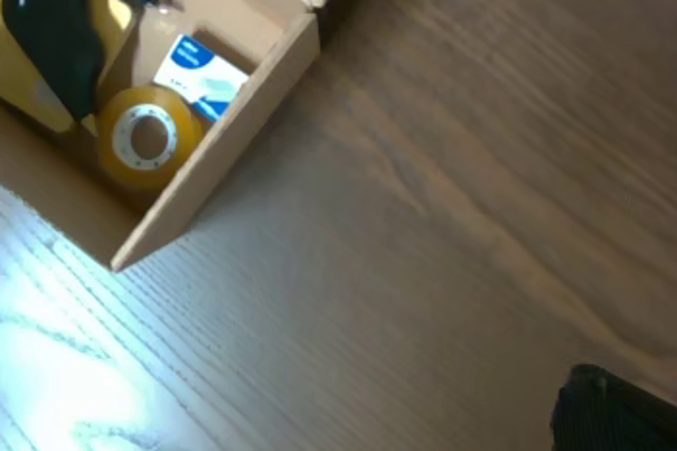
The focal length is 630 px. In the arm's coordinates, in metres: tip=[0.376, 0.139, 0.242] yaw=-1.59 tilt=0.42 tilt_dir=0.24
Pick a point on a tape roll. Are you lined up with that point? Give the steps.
Tape roll: pixel (151, 106)
Spot straight below the gripper: (303, 241)
Offset right in the image ≈ -0.080 m
Offset up in the image ≈ 0.073 m
Image right, in the arm's axes = (cos(yaw), sin(yaw)) = (cos(-1.59), sin(-1.59)) = (-0.019, -1.000)
Image up, in the arm's axes = (-sin(yaw), cos(yaw)) = (1.000, -0.019)
Move = offset right × image right + offset up × image up = -0.080 × (-0.019, -1.000) + 0.073 × (1.000, -0.019) = (0.075, 0.079) m
Goal = tip + move = (0.376, 0.139) + (0.075, 0.079) = (0.451, 0.218) m
Length of the move = √(0.075² + 0.079²) = 0.109 m
Lined up (within 0.02 m)? 0.109 ≥ 0.02, so no
